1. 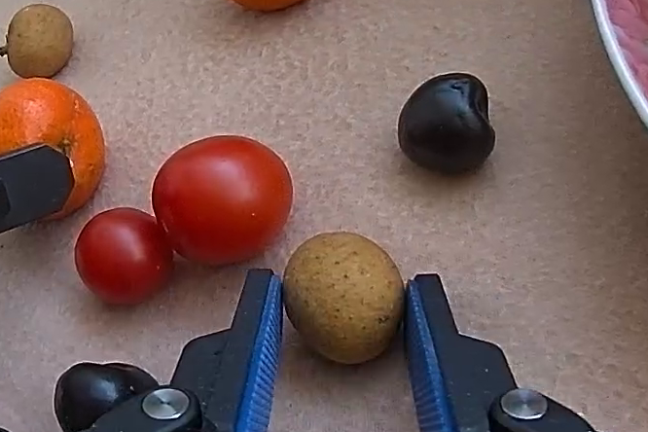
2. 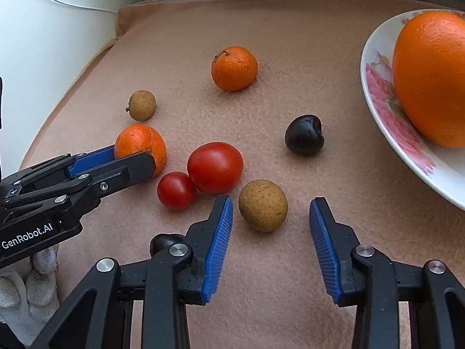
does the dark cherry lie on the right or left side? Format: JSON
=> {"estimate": "right"}
